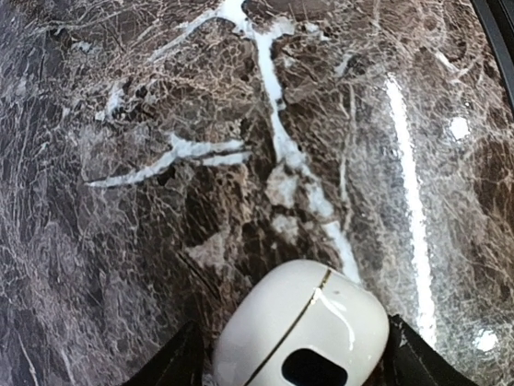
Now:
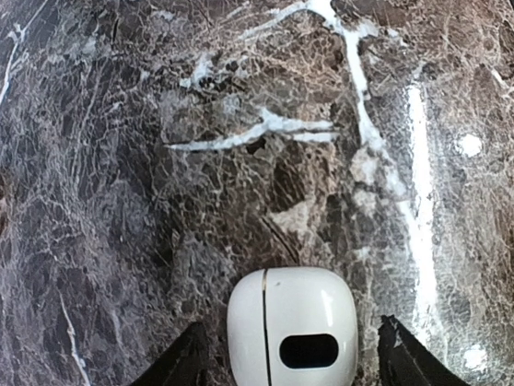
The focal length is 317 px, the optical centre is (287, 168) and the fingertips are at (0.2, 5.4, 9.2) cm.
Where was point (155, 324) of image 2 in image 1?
[98, 363]
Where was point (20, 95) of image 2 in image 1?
out of view
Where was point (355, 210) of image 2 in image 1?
[274, 238]
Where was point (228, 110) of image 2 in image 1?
[139, 140]
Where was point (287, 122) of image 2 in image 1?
[196, 147]
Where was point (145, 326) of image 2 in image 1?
[90, 364]
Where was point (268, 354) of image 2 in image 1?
out of view
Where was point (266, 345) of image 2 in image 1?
out of view
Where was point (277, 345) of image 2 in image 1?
out of view
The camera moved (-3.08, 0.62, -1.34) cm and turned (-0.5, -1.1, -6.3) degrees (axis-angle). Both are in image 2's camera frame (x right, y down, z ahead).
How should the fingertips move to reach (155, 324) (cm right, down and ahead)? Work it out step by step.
Match in image 1: (98, 363)
Lens distortion: too large to triangulate
Estimated depth ≈ 11.7 cm
Right of the camera ≈ -5.7 cm
Down from the camera ≈ 6.7 cm
From the fingertips = (right, down, depth) − fingertips = (-5.7, 6.7, 11.7) − (0.2, 5.4, 9.2) = (-5.9, 1.3, 2.5) cm
Between the fingers? no
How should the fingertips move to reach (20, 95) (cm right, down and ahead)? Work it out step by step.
Match in image 1: out of view, so can't triangulate
Estimated depth ≈ 15.1 cm
Right of the camera ≈ -17.4 cm
Down from the camera ≈ -4.8 cm
From the fingertips = (right, down, depth) − fingertips = (-17.4, -4.8, 15.1) − (0.2, 5.4, 9.2) = (-17.6, -10.2, 5.9) cm
Between the fingers? no
